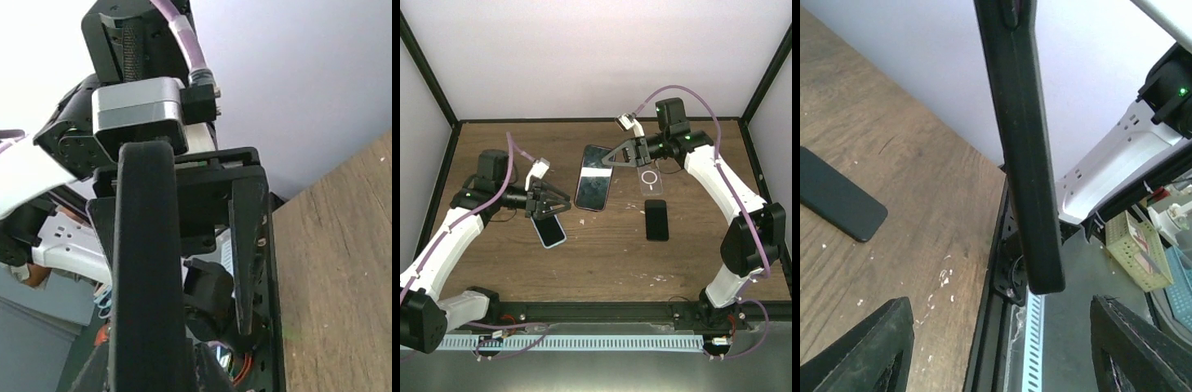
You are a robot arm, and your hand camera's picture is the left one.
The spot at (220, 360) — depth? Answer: 61.4 cm.
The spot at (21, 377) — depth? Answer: 328.6 cm.
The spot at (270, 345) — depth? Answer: 56.2 cm.
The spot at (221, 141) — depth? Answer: 77.6 cm.
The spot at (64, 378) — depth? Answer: 339.6 cm.
